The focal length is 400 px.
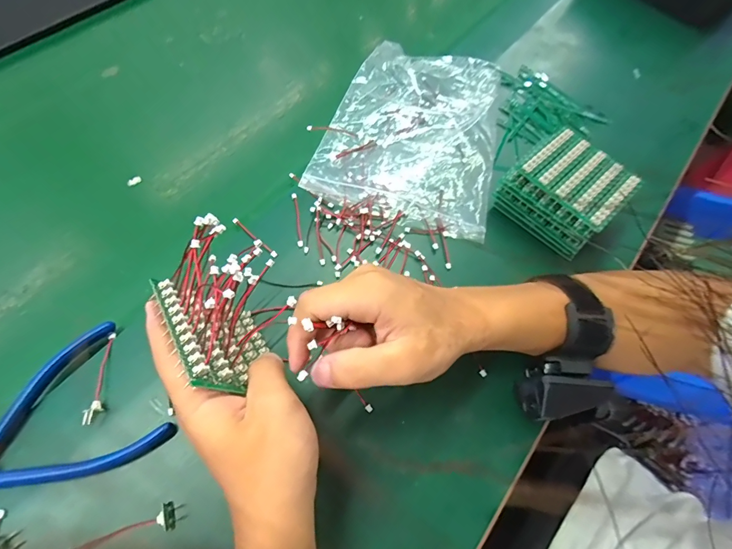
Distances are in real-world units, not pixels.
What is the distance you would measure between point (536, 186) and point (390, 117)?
0.552 ft

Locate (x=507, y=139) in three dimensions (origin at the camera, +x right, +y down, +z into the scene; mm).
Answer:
(155, -148, 436)

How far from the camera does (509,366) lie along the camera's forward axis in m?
0.308

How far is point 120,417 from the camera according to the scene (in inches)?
11.20

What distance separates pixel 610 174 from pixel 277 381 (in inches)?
13.43

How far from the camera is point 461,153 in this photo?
415 mm

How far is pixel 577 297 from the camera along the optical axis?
28.7 cm

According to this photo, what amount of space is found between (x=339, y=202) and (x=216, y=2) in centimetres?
37.5

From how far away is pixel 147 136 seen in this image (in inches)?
19.73

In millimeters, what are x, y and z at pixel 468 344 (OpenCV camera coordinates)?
(63, 43, 243)

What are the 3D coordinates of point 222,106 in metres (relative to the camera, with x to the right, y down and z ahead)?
(-0.175, -0.206, 0.487)

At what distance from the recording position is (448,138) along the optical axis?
41.9 centimetres

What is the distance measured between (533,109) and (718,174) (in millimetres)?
990

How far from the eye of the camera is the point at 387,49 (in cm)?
46.7

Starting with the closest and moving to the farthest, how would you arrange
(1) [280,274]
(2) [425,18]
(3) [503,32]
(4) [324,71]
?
1. (1) [280,274]
2. (4) [324,71]
3. (3) [503,32]
4. (2) [425,18]

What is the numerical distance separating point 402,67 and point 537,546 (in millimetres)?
523

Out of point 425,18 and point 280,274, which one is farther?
point 425,18

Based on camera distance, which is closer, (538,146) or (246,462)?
(246,462)

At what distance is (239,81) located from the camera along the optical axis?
18.80 inches

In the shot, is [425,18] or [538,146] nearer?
[538,146]

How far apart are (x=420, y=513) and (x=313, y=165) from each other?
298 mm

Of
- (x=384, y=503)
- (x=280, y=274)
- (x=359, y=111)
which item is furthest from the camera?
(x=359, y=111)

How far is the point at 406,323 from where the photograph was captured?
0.736ft
